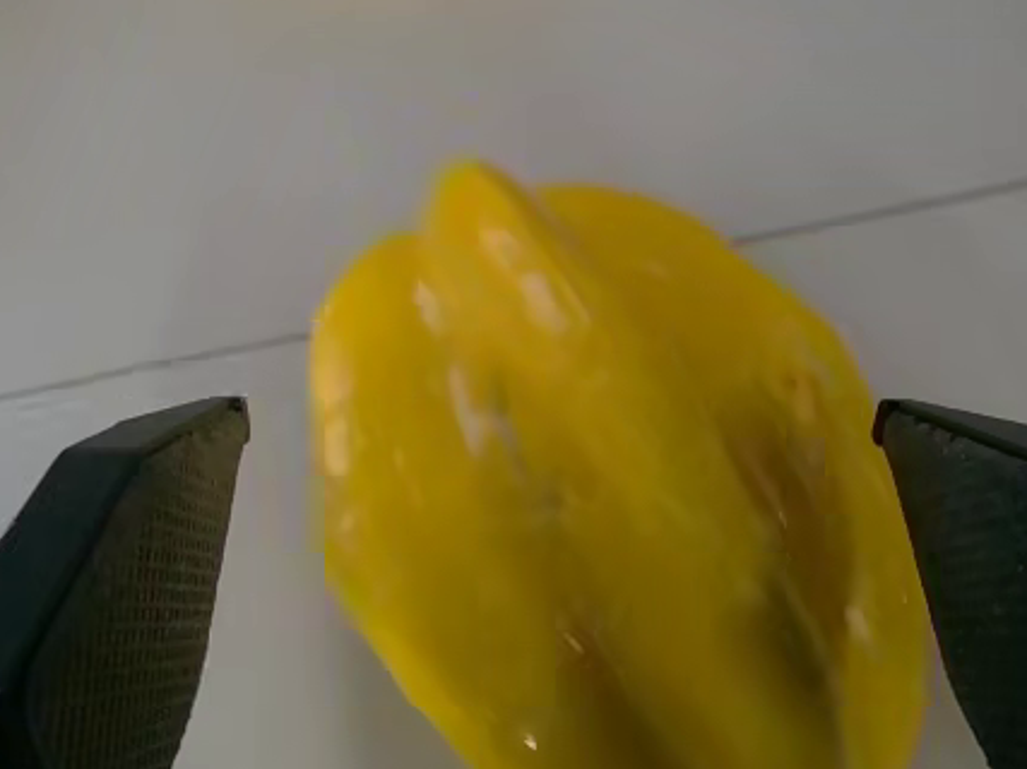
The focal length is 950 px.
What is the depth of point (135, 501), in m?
0.073
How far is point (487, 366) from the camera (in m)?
0.106
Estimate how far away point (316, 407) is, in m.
0.124
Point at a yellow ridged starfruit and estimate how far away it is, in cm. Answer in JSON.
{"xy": [612, 580], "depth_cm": 9.6}
